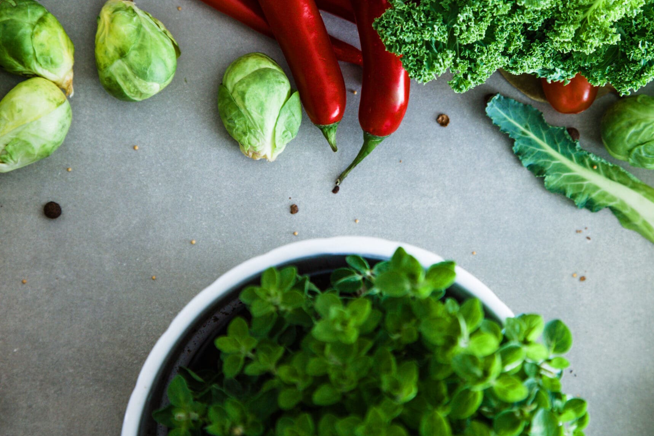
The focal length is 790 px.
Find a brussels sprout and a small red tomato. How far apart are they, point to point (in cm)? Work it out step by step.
Brussels sprout: pixel (259, 106), depth ≈ 29.1 cm
Small red tomato: pixel (569, 94), depth ≈ 31.1 cm
Gap across the image ≈ 12.1 cm
Depth gap = 31.1 - 29.1 = 2.0 cm
Total distance = sqrt(gap across the image^2 + depth gap^2) = sqrt(12.1^2 + 2.0^2) = 12.3 cm
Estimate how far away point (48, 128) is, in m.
0.283
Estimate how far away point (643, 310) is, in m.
0.321
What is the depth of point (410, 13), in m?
0.265
